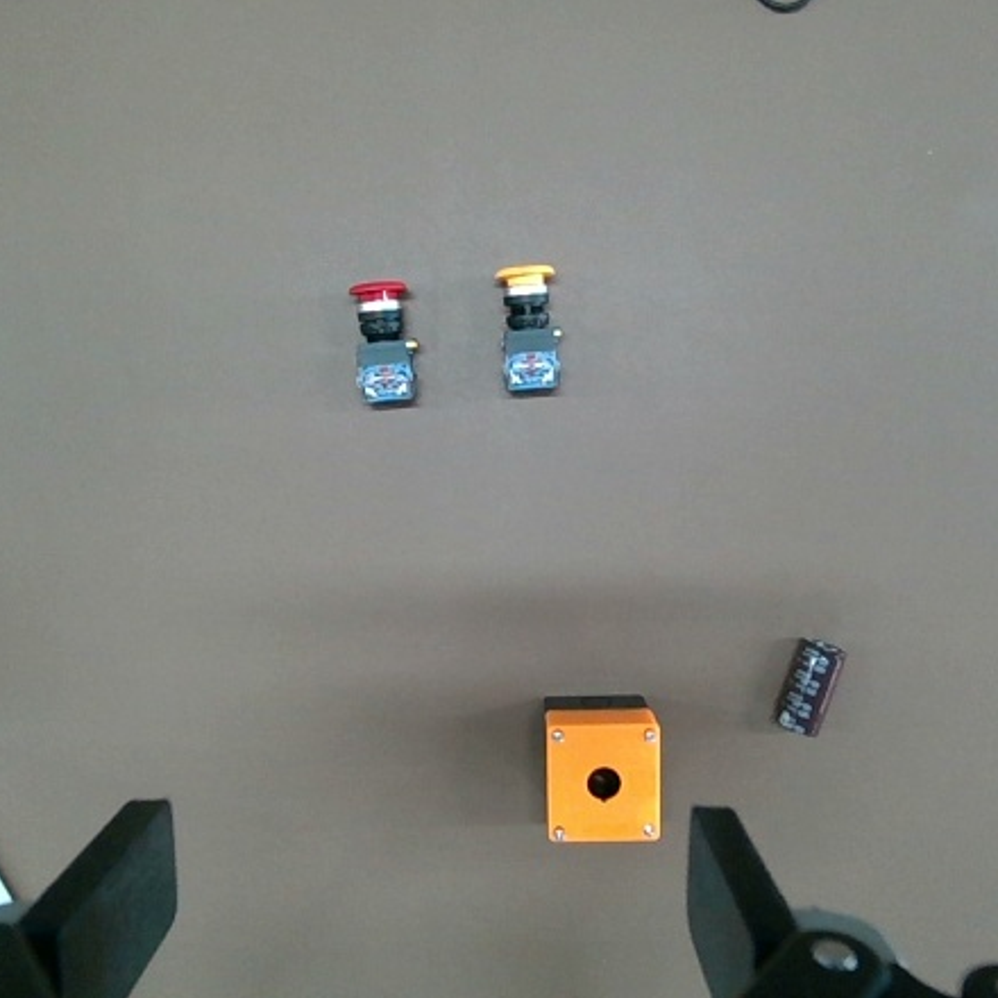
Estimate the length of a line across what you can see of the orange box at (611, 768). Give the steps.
Actual size: about 7.1 cm
Endpoints: (547, 768), (658, 768)
Size in the image = 658 - 547 = 111 px
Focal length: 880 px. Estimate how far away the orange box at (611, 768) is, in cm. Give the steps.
Distance = focal length * actual size / size in the image = 880 * 7.1 / 111 = 56.3 cm
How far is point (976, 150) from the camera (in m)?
0.576
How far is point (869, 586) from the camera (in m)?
0.606
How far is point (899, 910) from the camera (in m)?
0.630
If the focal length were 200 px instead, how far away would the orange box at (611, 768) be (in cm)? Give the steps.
Distance = focal length * actual size / size in the image = 200 * 7.1 / 111 = 12.8 cm
